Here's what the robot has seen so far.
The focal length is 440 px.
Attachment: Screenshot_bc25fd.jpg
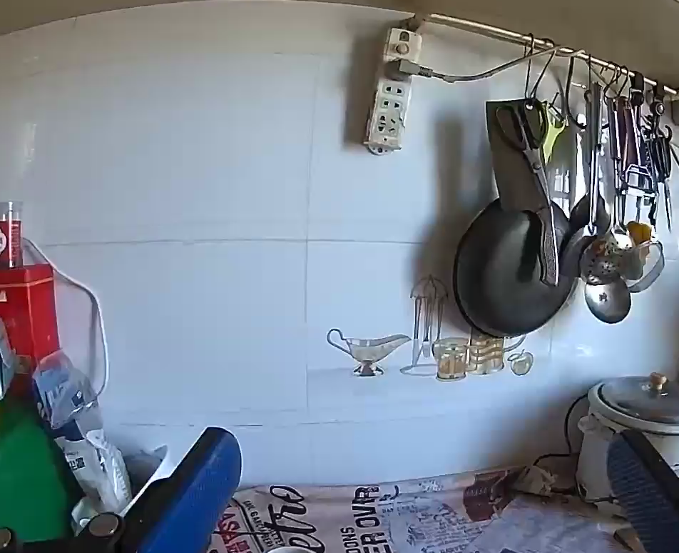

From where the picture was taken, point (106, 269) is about 62.3 centimeters away.
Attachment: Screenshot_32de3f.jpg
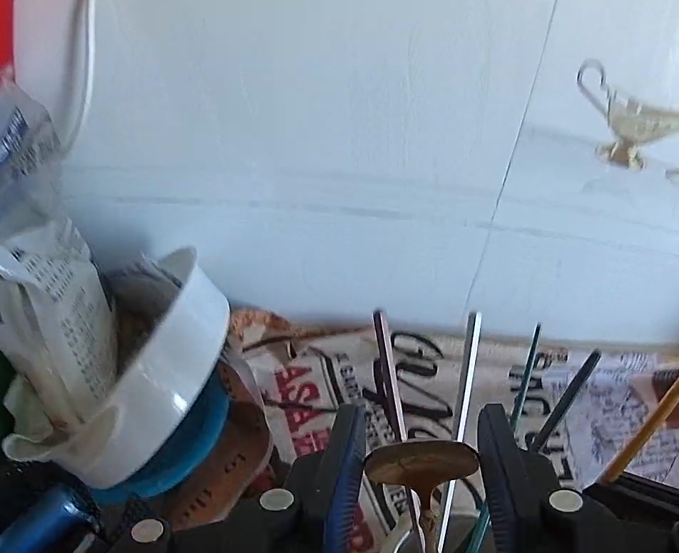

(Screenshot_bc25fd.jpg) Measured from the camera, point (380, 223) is 67.0 centimeters away.
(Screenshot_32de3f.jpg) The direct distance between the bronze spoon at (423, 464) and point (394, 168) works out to 25.9 centimeters.
